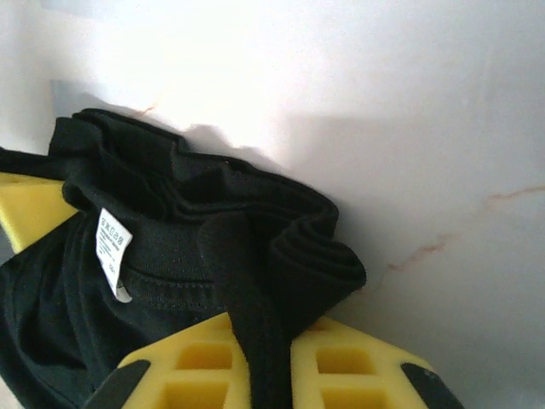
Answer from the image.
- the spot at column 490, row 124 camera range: 66 mm
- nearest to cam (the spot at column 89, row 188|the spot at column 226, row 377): The spot at column 226, row 377
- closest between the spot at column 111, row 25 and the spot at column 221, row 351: The spot at column 221, row 351
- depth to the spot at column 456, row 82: 68 mm
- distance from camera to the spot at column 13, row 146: 317 mm
